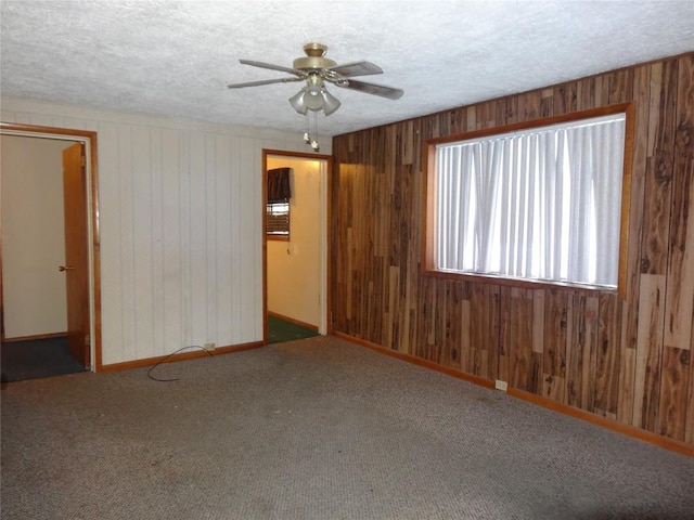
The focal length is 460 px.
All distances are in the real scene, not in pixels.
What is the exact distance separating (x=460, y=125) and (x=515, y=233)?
3.49 ft

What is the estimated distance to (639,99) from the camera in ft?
9.57

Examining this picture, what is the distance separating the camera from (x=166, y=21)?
90.1 inches

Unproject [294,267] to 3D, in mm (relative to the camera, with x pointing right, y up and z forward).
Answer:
(-721, -97, 6375)

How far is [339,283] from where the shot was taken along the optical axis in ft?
18.2

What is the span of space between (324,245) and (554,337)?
295cm

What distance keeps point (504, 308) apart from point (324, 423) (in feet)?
5.57

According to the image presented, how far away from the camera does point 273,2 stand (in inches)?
82.1

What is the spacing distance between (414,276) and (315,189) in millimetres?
1975

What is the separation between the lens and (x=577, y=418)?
3.30 metres

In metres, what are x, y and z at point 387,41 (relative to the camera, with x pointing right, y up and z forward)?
(0.22, 1.19, 2.53)

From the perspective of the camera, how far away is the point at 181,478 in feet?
8.21

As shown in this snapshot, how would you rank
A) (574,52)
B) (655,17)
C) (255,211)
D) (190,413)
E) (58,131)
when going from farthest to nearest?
(255,211), (58,131), (190,413), (574,52), (655,17)

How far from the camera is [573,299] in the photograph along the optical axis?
10.9 ft

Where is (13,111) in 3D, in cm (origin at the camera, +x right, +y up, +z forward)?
(-271, 121, 377)

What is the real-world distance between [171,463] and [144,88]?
2.62 metres

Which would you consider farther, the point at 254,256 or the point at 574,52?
the point at 254,256

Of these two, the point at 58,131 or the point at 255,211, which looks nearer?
the point at 58,131

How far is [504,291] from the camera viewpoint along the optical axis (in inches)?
148

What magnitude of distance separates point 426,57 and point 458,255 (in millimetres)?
1926

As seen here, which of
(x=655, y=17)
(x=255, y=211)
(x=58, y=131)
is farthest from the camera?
(x=255, y=211)

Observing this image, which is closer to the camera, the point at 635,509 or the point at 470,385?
the point at 635,509

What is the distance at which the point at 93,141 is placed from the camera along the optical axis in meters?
4.13
